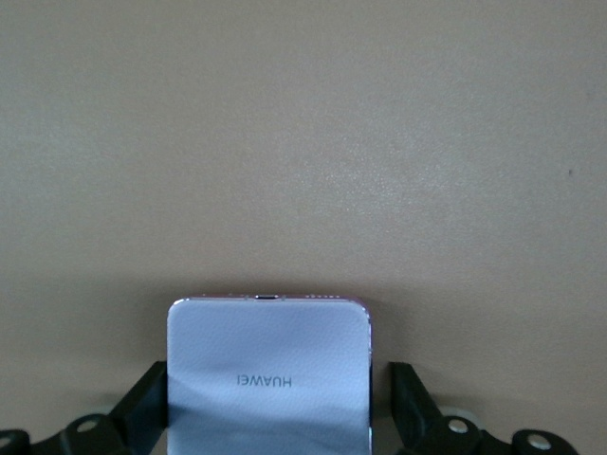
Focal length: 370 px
The pale-lilac square phone seen at (267, 378) is at a depth of 12.7 cm.
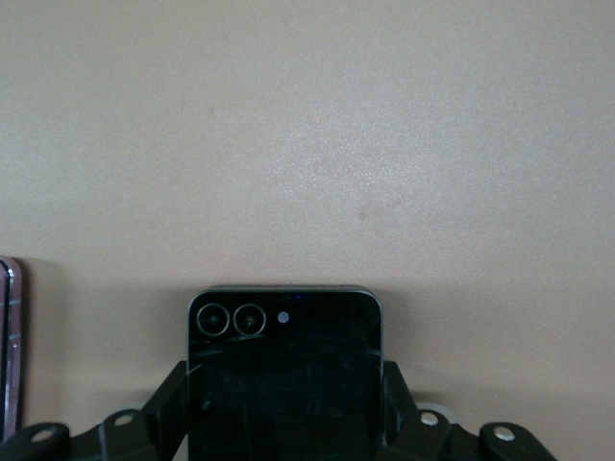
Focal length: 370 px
Point (469, 68) is at a depth of 14.7 cm.
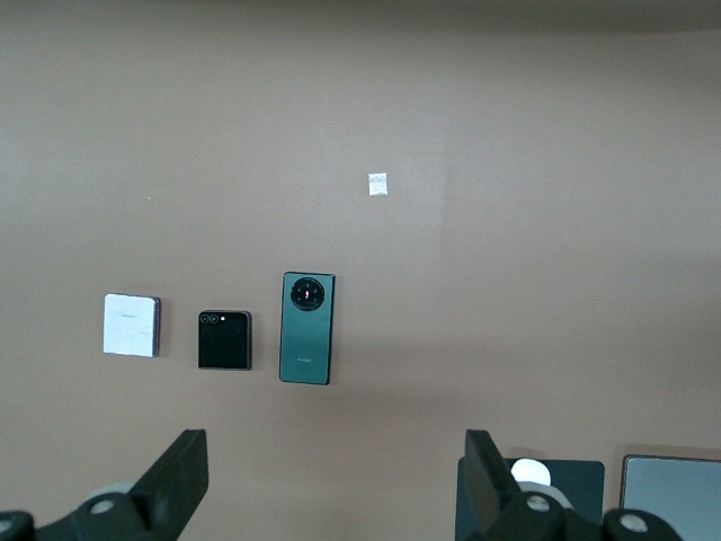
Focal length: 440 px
Point (175, 113) is at a depth of 60.4 cm.
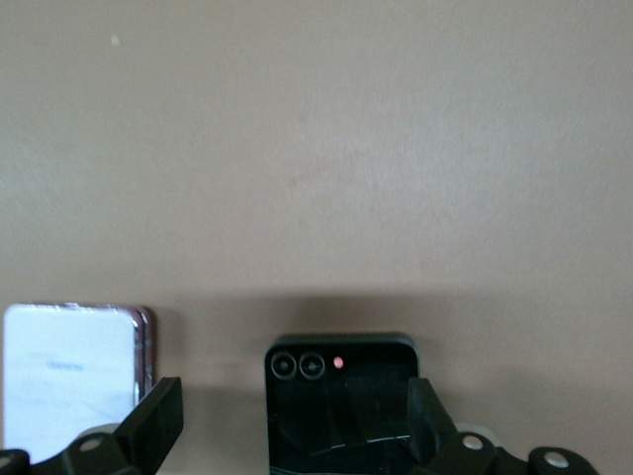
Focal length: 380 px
Point (413, 165) is at a depth of 18.2 cm.
